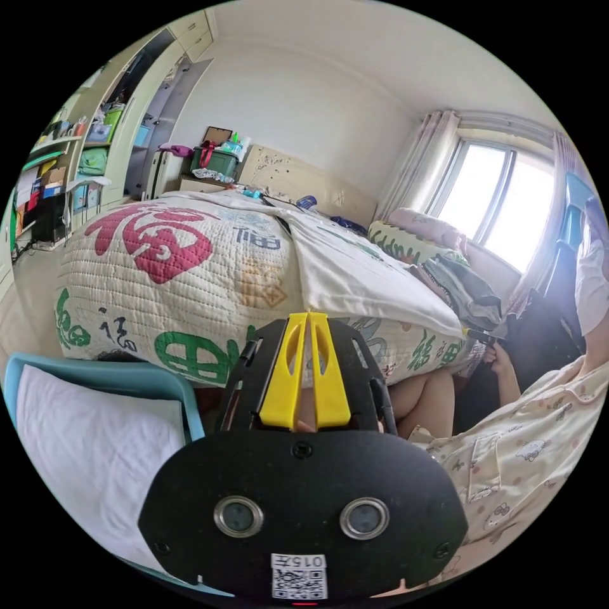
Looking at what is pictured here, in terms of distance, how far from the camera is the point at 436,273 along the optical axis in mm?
1190

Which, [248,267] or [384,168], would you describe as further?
[384,168]

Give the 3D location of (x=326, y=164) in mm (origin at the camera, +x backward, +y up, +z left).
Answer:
(-3102, 3206, -424)

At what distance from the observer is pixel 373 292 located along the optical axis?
445 mm

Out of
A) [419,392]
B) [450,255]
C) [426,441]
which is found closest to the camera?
[426,441]

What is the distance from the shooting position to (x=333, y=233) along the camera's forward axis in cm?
103.9

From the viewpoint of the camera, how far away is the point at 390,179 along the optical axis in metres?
3.324

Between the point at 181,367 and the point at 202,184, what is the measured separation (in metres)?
3.136

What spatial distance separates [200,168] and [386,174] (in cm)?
409.2

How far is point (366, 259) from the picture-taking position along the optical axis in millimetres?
734

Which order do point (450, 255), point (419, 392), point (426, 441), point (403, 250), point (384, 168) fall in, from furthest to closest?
1. point (384, 168)
2. point (403, 250)
3. point (450, 255)
4. point (419, 392)
5. point (426, 441)

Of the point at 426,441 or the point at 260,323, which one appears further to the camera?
the point at 426,441

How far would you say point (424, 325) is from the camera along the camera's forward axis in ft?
1.802

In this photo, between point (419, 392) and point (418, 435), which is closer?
point (418, 435)

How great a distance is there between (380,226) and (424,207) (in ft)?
5.246

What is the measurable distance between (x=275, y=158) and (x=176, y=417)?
4208 millimetres

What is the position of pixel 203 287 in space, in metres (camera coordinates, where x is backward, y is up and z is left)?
(-0.305, 0.046, 0.197)

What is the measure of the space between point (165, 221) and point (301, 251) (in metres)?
0.340

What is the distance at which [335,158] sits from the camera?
3.036 meters

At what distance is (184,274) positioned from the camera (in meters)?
0.285

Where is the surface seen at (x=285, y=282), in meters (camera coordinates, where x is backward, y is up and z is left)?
(-0.397, 0.066, 0.049)

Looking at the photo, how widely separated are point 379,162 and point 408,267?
12.138 ft

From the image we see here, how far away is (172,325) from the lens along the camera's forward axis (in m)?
0.277
